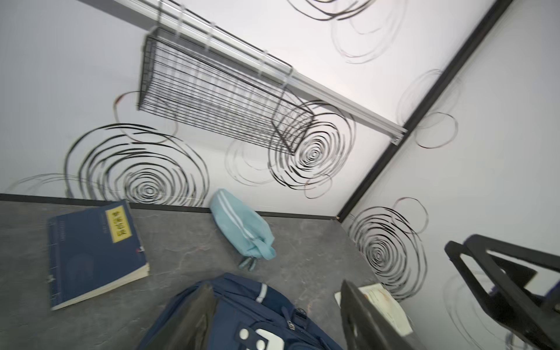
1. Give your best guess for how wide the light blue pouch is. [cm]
About 10 centimeters.
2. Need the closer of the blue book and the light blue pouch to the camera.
The blue book.
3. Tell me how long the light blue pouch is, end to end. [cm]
About 24 centimeters.
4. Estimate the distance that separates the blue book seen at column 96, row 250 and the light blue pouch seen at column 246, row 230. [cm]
About 31 centimeters.
